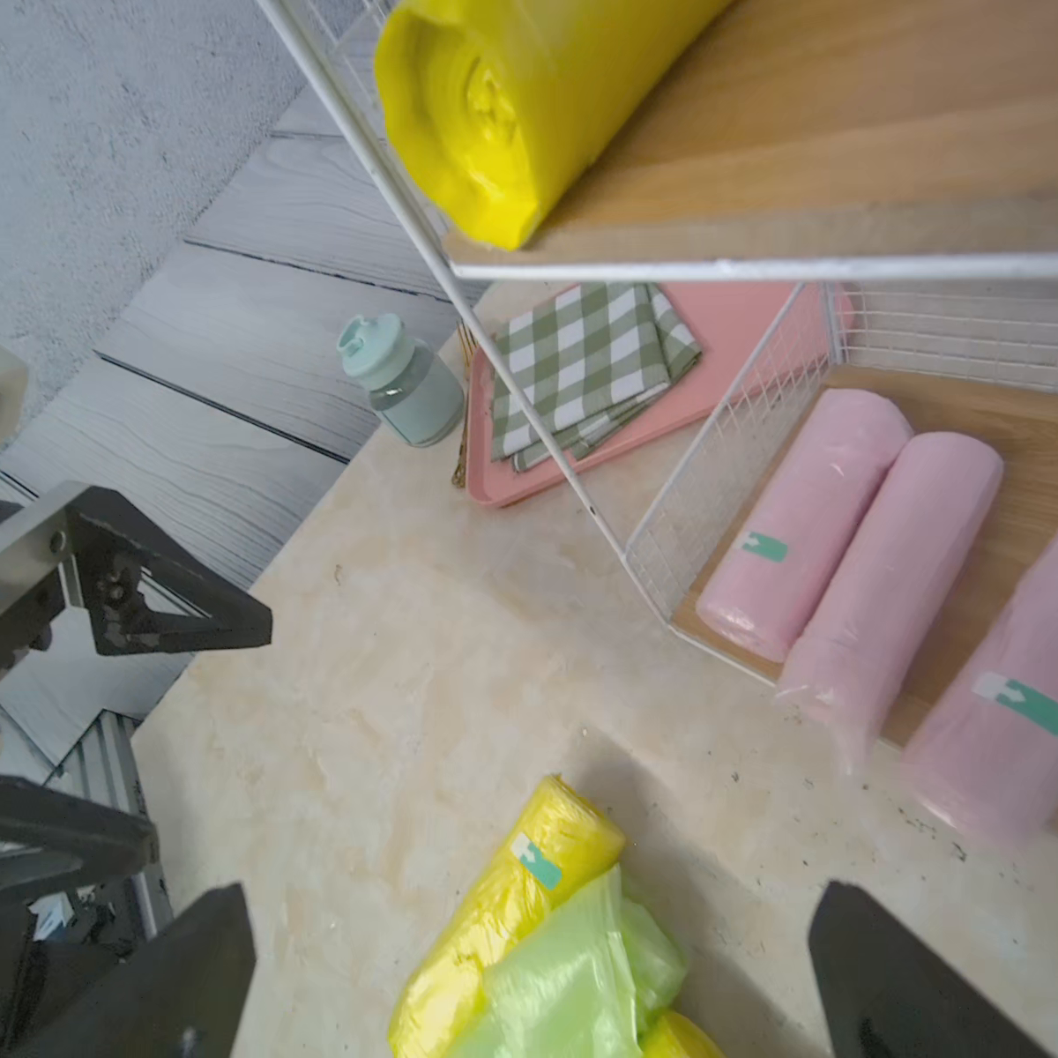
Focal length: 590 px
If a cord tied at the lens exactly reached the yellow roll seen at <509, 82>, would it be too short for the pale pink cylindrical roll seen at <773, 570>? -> yes
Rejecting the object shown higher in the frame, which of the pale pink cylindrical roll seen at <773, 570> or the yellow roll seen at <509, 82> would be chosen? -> the pale pink cylindrical roll
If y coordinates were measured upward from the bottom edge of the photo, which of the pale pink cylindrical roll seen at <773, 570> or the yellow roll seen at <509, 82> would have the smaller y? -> the pale pink cylindrical roll
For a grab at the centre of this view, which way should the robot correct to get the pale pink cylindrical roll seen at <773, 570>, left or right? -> right
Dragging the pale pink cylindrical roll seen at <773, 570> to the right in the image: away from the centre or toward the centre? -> away from the centre
